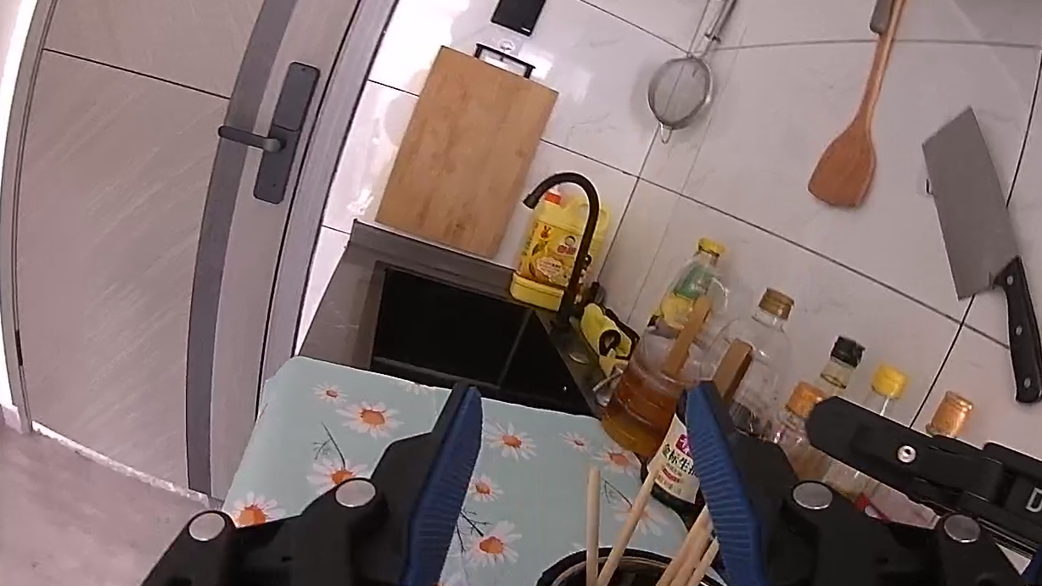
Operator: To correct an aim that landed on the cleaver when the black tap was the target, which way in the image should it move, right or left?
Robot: left
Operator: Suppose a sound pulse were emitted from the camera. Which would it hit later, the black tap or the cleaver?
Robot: the black tap
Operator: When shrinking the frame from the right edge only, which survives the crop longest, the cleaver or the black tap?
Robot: the black tap
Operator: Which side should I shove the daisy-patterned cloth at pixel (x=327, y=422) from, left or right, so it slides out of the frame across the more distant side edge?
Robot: left
